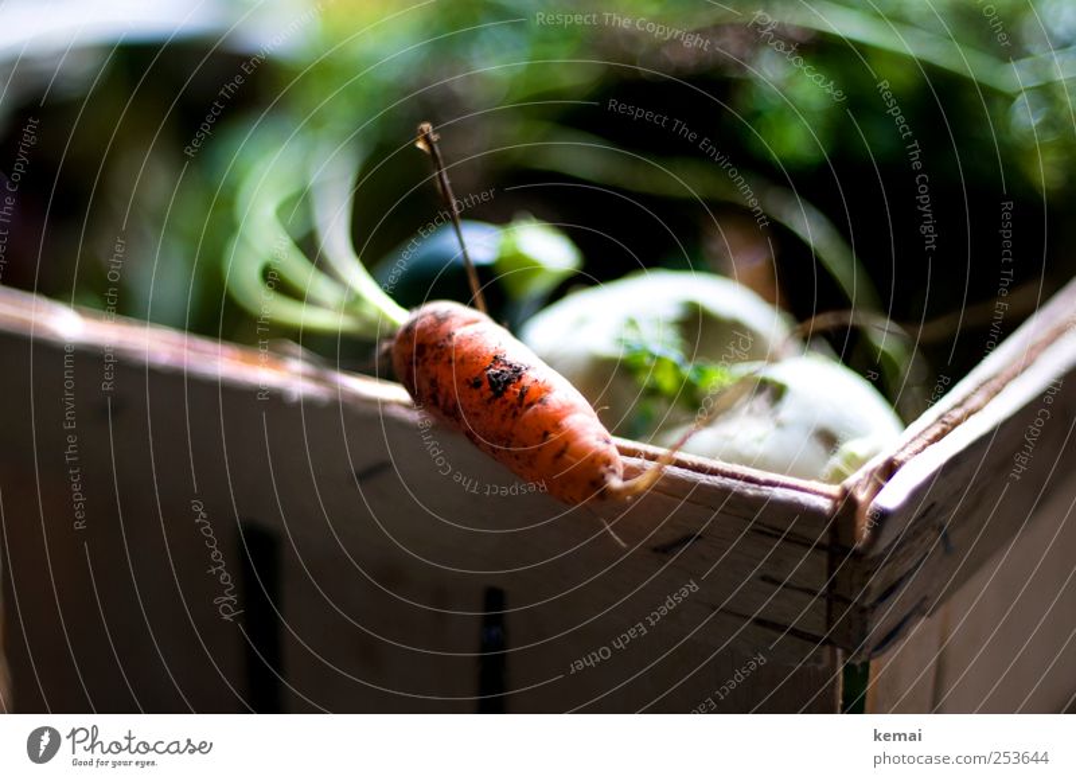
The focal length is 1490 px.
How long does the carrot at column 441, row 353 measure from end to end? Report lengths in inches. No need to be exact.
6

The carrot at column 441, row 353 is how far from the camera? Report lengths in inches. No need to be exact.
17

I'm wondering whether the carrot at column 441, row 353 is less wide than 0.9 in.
Nope

